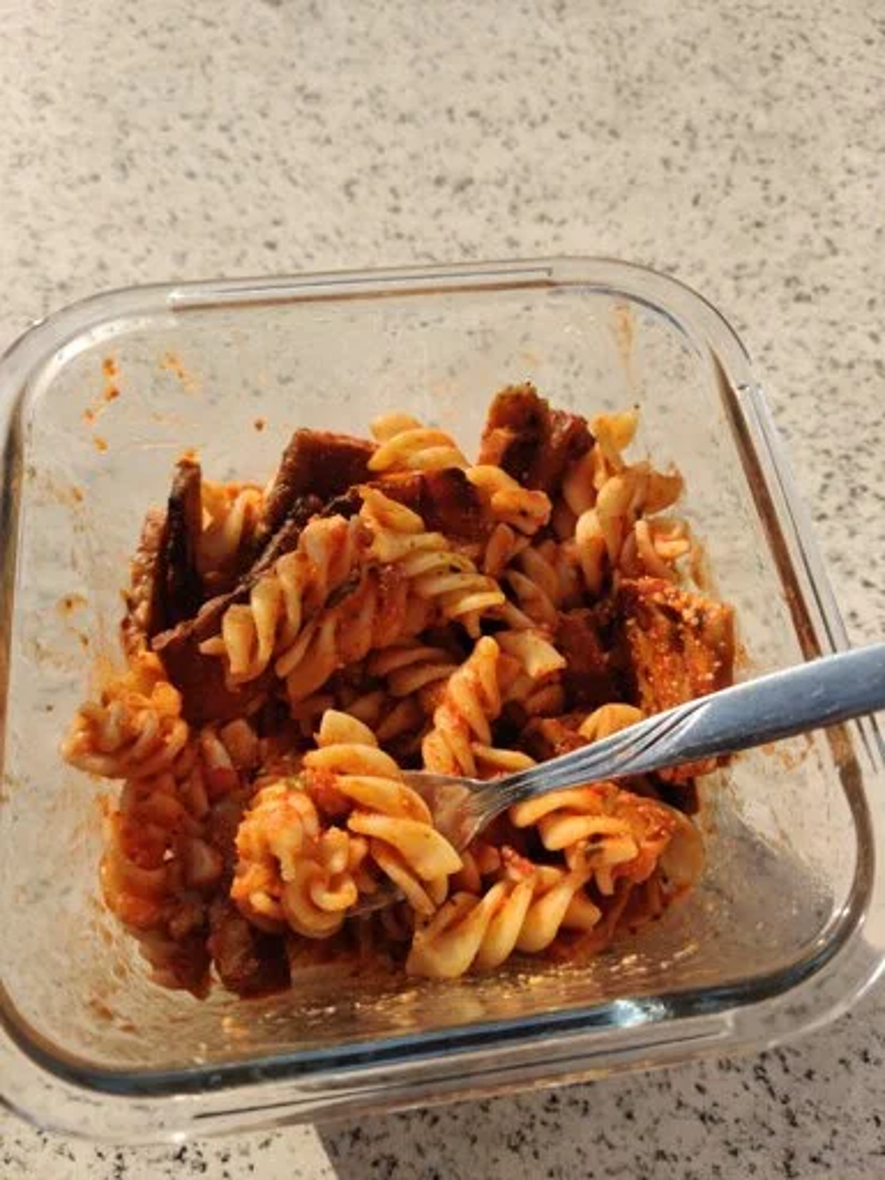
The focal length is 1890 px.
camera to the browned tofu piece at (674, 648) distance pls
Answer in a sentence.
The browned tofu piece at (674, 648) is at a depth of 0.294 meters.
